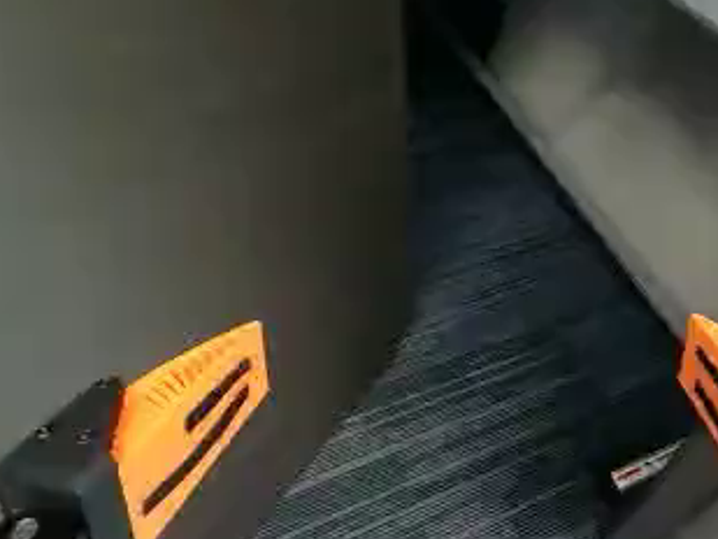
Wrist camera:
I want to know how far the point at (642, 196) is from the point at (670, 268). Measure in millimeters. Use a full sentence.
Measured in 3D, the distance from the point at (642, 196) to the point at (670, 268) is 165 millimeters.
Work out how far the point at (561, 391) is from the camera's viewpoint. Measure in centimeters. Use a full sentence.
The camera sees the point at (561, 391) at a depth of 104.8 centimeters.
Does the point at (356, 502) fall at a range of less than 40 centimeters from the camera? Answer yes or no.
No.
